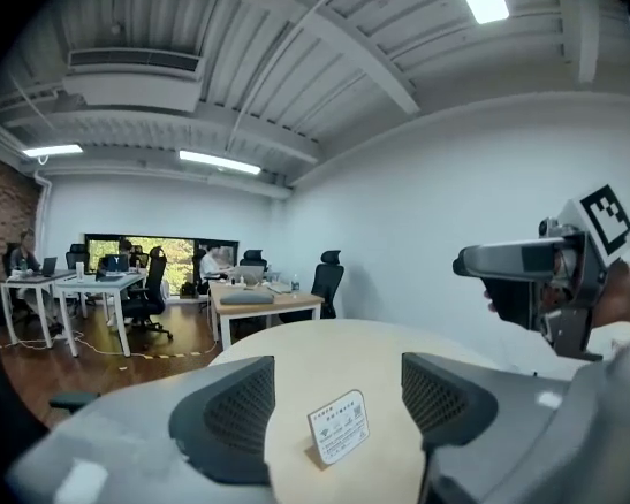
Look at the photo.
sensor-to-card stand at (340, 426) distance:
7.9 in
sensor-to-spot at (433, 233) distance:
50.6 in
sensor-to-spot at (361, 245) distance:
77.5 in
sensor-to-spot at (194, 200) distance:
123.5 in
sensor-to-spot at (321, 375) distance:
17.0 in
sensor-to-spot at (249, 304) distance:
42.0 in
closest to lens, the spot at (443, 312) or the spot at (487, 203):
The spot at (487, 203)
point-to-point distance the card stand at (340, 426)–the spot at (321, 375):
9.6 in
